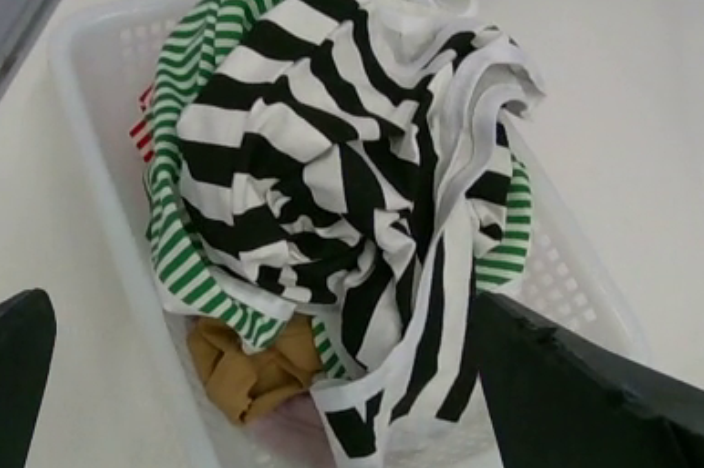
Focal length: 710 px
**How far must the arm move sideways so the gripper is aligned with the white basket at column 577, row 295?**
Right 18 cm

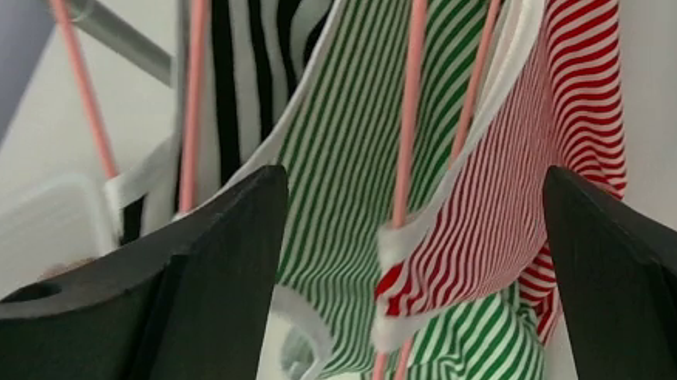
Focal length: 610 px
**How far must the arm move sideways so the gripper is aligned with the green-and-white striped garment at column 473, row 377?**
Right 4 cm

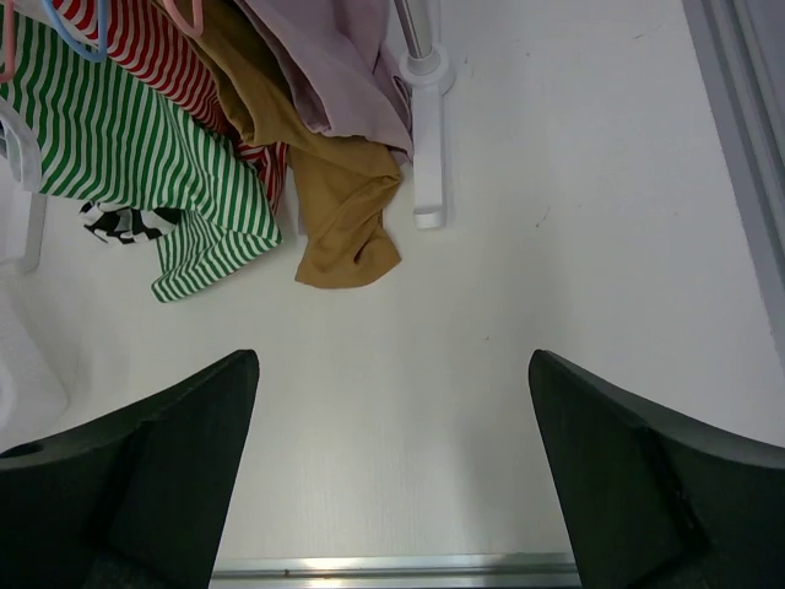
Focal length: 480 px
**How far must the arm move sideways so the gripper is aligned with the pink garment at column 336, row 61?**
Left 4 cm

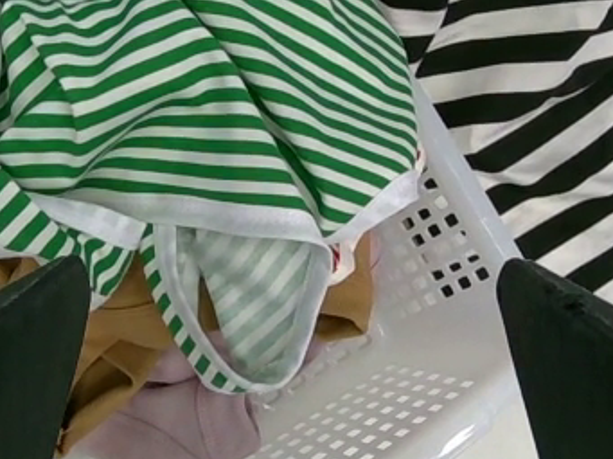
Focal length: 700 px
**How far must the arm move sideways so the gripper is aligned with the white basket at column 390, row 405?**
Right 4 cm

